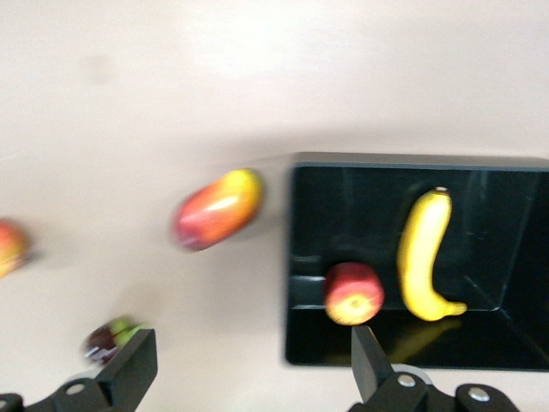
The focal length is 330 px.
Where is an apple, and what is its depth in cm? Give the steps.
Position in the image: (353, 289)
Edge pixels: (324, 293), (383, 293)
Span in the image = 383 - 324 = 59 px
Actual span ~ 7.2 cm
Distance from the camera = focal length * actual span / span in the image = 330 * 7.2 / 59 = 40.3 cm
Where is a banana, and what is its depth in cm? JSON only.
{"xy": [427, 221], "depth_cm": 39.3}
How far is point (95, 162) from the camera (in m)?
0.40
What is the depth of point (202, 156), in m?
0.40
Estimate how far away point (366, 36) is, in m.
0.35
